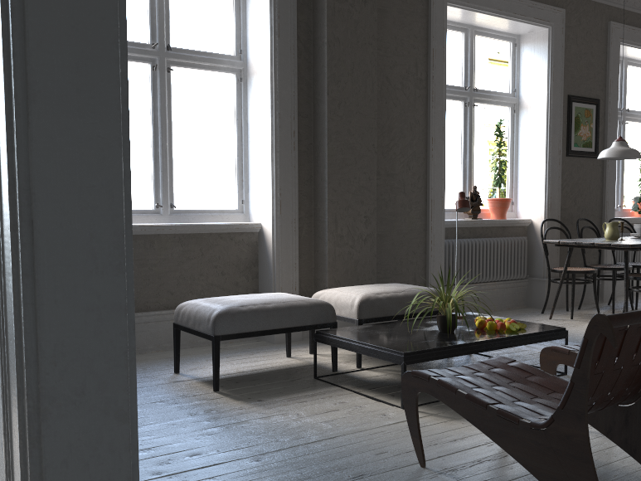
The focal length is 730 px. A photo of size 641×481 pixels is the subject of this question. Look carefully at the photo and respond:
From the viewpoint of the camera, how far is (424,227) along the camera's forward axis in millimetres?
6356

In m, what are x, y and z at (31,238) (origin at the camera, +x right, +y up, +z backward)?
(-0.54, 0.00, -1.43)

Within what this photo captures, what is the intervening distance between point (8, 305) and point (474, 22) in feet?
20.4

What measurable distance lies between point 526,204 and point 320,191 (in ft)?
9.01

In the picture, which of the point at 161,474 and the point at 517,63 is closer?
the point at 161,474

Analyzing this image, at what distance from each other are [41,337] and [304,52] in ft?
14.8

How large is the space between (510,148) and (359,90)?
2.44 meters

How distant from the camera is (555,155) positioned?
23.7ft

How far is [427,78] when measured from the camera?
6.30 m

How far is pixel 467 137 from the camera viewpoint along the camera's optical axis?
23.3 ft

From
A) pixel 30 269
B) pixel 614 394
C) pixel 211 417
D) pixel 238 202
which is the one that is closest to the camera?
pixel 30 269

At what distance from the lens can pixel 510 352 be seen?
509 centimetres

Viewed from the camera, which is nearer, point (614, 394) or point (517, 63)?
point (614, 394)

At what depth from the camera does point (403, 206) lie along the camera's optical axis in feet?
20.4

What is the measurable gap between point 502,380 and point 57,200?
200 centimetres

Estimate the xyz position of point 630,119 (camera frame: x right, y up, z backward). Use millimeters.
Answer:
(3697, 1443, -8571)

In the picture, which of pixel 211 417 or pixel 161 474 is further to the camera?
pixel 211 417

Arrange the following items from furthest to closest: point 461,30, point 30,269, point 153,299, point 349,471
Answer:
point 461,30 → point 153,299 → point 349,471 → point 30,269

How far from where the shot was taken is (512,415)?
2462 millimetres

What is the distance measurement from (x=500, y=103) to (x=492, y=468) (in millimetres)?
5188

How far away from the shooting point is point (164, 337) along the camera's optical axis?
532 cm

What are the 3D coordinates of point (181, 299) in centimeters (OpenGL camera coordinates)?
(-100, -43, -540)

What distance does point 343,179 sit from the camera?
563cm
